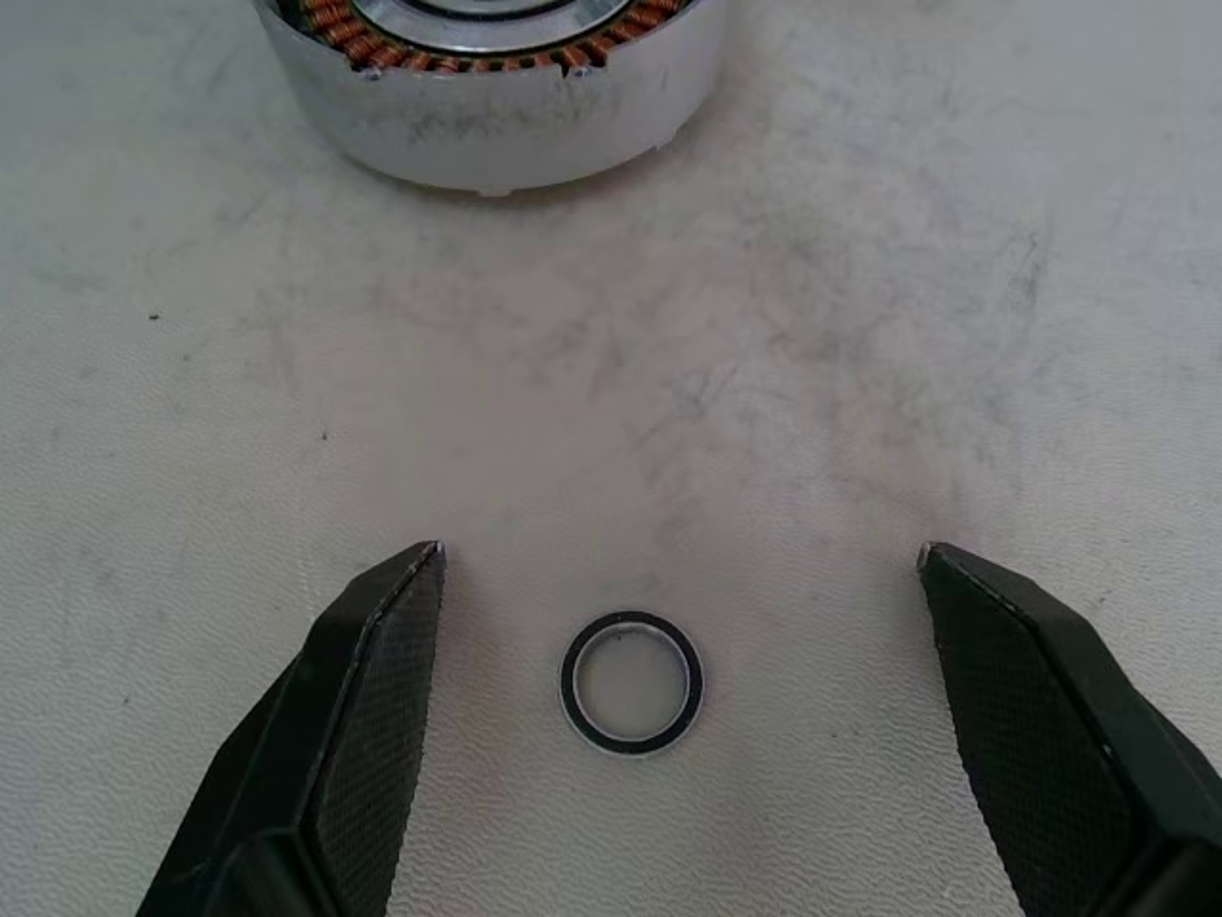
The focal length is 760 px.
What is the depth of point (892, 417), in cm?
12.1
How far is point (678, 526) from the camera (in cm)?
11.5
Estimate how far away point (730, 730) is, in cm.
10.1
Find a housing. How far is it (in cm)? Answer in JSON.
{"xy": [499, 79], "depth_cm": 11.6}
